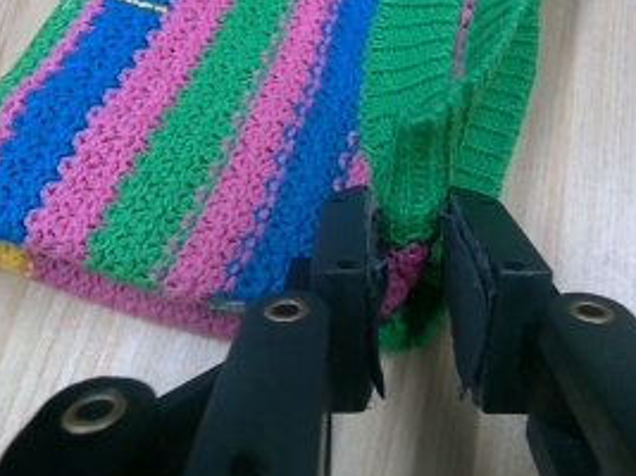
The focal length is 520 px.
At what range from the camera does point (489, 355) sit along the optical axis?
75 millimetres

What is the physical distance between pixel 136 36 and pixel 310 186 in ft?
0.247

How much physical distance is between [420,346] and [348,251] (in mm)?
29

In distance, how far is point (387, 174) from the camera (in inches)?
4.17

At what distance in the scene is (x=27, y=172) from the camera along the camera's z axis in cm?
13.2

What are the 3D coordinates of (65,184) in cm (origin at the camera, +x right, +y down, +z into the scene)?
(-5.9, -1.3, 12.8)

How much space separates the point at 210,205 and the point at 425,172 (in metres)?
0.046

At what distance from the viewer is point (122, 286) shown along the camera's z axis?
0.125m

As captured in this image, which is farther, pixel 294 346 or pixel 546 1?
pixel 546 1

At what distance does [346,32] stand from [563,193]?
0.068 m

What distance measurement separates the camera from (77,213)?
0.125 m

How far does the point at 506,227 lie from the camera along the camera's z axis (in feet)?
0.274

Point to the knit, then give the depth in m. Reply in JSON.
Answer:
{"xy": [175, 134], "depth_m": 0.132}

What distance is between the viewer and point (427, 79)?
11.7 centimetres

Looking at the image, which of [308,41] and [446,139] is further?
[308,41]

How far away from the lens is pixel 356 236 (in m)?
0.085

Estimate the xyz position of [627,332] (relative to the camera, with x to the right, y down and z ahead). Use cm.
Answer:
(4.1, 1.2, 6.4)
